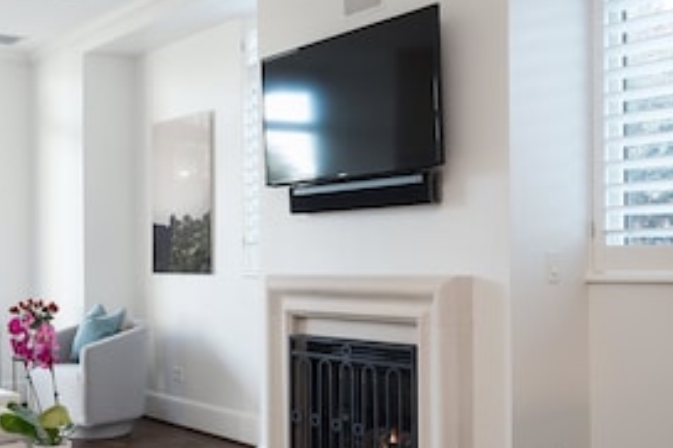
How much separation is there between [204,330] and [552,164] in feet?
10.0

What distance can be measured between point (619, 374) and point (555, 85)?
1208mm

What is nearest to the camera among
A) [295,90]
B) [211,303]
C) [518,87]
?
[518,87]

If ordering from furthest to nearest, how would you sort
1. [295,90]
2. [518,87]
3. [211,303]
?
[211,303]
[295,90]
[518,87]

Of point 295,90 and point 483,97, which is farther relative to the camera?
point 295,90

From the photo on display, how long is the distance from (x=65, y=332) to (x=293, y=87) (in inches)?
109

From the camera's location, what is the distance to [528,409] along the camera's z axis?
3644 millimetres

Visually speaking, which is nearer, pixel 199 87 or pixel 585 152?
pixel 585 152

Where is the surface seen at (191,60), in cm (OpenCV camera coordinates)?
(-104, -116, 628)

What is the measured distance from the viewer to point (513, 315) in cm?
360

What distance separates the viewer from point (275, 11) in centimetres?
464

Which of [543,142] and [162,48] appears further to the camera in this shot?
[162,48]

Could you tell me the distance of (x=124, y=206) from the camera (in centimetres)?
677

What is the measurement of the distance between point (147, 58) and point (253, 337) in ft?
8.17

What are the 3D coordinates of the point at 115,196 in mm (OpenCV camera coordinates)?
(-1719, -215, 6715)

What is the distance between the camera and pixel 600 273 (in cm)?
393

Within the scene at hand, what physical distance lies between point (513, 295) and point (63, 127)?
14.7ft

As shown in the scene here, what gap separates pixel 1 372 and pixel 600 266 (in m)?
4.56

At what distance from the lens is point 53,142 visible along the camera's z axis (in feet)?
23.0

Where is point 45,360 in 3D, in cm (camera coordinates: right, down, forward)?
(-98, 46, 285)

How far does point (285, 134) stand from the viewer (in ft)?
14.6

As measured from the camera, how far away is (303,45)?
4.45 m

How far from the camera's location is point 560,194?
383 centimetres
